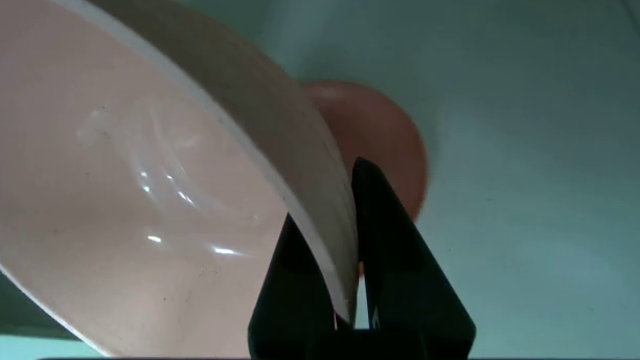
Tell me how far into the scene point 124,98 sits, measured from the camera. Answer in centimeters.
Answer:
13.1 centimeters
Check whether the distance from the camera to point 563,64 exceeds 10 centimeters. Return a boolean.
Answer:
true
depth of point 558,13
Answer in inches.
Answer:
8.9 inches
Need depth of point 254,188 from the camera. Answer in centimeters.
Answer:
14.2 centimeters
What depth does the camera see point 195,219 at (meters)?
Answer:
0.155 meters
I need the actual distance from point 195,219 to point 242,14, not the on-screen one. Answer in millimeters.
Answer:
243 millimeters
